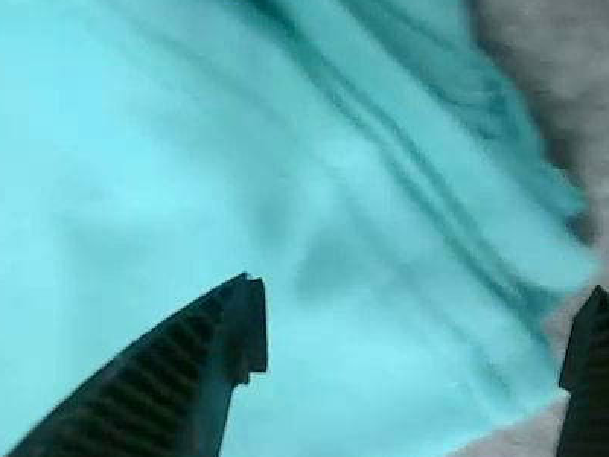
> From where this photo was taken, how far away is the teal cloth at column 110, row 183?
Around 6.3 in.
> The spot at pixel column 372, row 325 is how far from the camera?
Approximately 6.6 in.
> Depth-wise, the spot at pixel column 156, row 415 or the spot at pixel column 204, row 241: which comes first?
The spot at pixel column 156, row 415, I think.
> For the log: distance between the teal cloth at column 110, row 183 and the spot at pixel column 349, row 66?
It's about 2.5 in.
